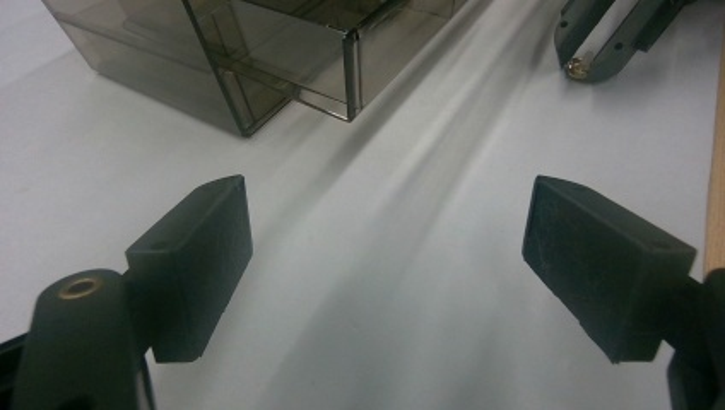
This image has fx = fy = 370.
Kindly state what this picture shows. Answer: The picture shows an open gripper facing a pale surface, with a translucent plastic object and a dark mechanical part in the background.
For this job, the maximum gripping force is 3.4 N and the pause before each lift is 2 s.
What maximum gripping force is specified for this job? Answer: The maximum gripping force is 3.4 N.
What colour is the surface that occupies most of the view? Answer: The surface is white to light grey.
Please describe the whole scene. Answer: Two dark gripper fingers stand apart on the left and right, with nothing held between them. Beyond them, a smoky, see-through plastic object with flat walls rests on a pale surface at the upper left. Another dark mechanical part is partly visible at the upper right.
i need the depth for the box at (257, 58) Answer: 0.140 m.
